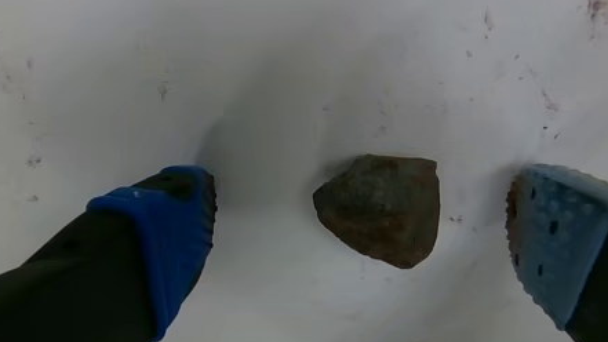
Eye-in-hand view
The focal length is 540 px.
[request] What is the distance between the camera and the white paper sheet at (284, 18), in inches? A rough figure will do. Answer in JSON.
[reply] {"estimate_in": 4}
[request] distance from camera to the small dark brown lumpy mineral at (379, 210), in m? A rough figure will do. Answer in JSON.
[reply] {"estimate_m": 0.10}
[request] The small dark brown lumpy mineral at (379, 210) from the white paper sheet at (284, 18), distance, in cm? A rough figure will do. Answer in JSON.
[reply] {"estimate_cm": 4}
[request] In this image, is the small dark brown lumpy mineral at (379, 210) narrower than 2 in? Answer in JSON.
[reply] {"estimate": true}
